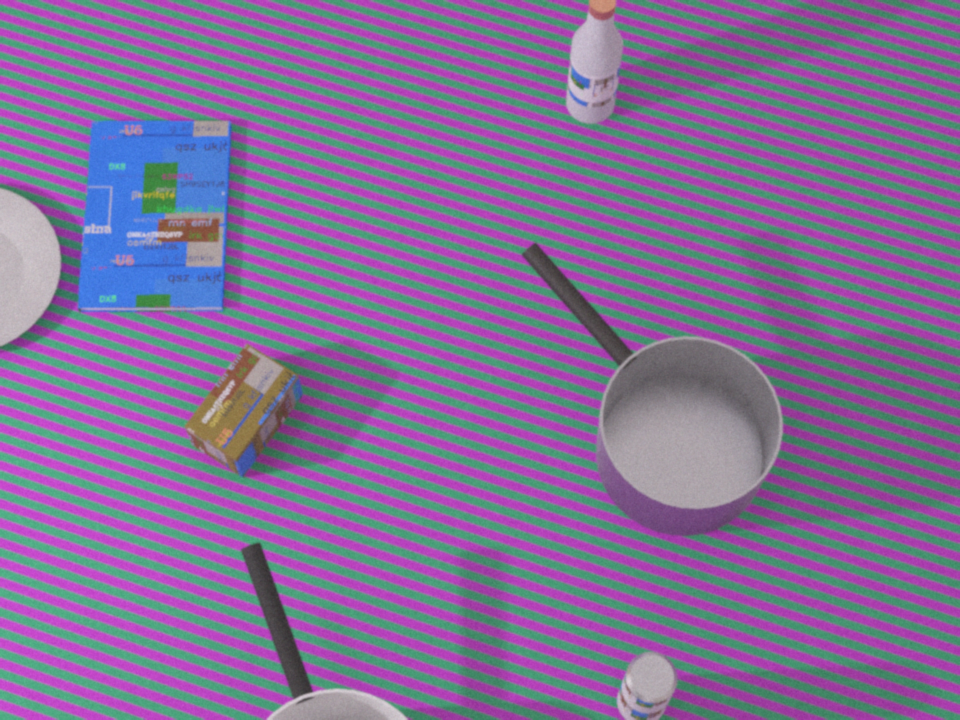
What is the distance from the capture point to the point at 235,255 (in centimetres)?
227.2

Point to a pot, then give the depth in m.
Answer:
(677, 423), 2.193 m

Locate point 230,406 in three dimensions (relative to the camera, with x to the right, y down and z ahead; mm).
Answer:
(-280, 52, 2131)

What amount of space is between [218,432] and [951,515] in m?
0.83

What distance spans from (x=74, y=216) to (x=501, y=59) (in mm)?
561

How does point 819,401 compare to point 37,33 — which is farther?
point 37,33

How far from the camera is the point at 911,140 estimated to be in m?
2.33

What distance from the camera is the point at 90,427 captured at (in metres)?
2.19

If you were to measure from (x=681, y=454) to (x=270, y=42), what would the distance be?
2.413ft

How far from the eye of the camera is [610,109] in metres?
2.33

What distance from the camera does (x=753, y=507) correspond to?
85.06 inches

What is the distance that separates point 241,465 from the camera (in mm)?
2138

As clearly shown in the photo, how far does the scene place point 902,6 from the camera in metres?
2.40

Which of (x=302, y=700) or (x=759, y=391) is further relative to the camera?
(x=759, y=391)

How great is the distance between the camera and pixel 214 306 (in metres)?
2.23

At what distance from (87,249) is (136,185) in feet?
0.33

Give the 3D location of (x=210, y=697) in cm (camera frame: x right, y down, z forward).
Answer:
(-29.5, 36.9, 207.7)

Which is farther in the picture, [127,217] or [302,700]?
[127,217]

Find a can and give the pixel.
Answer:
(647, 687)
